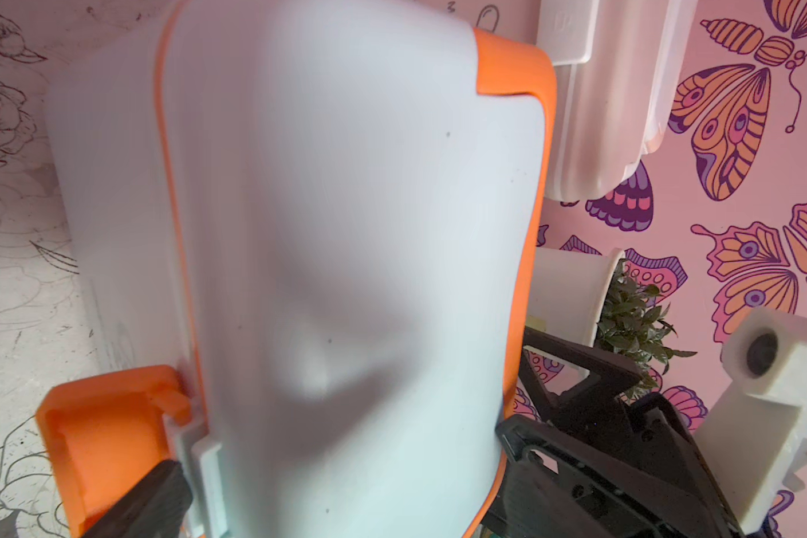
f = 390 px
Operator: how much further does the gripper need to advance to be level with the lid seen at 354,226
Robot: about 1 centimetre
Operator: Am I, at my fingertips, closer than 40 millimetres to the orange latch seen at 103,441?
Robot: no
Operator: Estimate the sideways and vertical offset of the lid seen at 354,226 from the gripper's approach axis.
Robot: right by 1 millimetre, up by 60 millimetres
